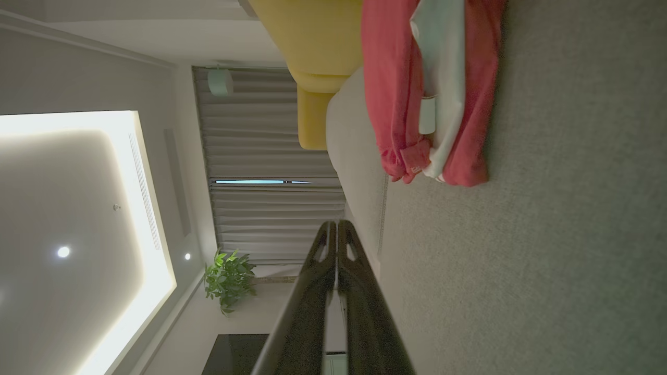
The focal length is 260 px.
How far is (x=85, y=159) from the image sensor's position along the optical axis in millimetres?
2131

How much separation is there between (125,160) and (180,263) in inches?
63.60

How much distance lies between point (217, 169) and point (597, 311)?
13.332 ft

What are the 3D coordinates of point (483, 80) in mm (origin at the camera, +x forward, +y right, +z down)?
(156, 92, -79)

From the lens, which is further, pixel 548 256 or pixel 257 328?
pixel 257 328

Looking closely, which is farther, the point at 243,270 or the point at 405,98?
the point at 243,270

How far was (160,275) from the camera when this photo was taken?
123.41 inches

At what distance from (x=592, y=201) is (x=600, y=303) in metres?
0.043

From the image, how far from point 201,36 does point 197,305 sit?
3.095m

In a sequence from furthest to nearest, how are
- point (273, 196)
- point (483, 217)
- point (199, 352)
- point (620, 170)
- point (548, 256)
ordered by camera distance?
point (273, 196) > point (199, 352) > point (483, 217) > point (548, 256) > point (620, 170)

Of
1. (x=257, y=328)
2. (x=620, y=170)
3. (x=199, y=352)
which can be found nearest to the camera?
(x=620, y=170)

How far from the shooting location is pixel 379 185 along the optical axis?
1.982 feet

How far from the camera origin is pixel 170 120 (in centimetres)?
325.0

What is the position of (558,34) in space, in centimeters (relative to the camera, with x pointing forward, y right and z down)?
(11.9, 10.9, -8.5)

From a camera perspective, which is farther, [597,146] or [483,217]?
[483,217]

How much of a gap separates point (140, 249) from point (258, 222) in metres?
1.556

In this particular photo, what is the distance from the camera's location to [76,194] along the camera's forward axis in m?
2.025

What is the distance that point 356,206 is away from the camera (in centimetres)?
79.6

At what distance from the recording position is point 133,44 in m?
2.075

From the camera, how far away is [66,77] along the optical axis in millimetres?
1847

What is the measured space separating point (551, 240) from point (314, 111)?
2738 mm

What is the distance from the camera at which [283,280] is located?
3.582 m

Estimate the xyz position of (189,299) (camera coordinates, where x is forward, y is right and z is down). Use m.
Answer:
(3.491, -1.975, 1.245)
